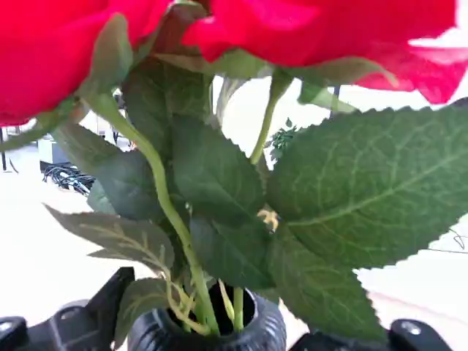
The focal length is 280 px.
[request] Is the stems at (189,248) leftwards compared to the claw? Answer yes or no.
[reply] yes
